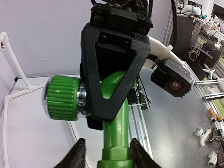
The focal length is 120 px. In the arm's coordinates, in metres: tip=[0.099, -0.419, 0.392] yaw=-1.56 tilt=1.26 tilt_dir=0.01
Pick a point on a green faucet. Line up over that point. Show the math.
Green faucet: at (119, 140)
Where the gripper would land: (109, 142)
Gap right in the picture ~ 0.007 m
Gap up in the picture ~ -0.005 m
Picture right, in the arm's axes = (cos(yaw), sin(yaw)) = (cos(-1.56), sin(-1.56)) = (0.011, -1.000)
Picture up, in the arm's axes = (-sin(yaw), cos(yaw)) = (1.000, 0.011)
Move = gap right * picture right + gap up * picture up = 0.007 * (0.011, -1.000) + (-0.005) * (1.000, 0.011) = (-0.005, -0.007) m
Target = tip + move = (0.099, -0.419) + (-0.005, -0.007) = (0.094, -0.426) m
Distance to move = sqrt((-0.005)**2 + (-0.007)**2) = 0.009 m
Lined up before the move (within 0.02 m)? 0.009 < 0.02, so yes
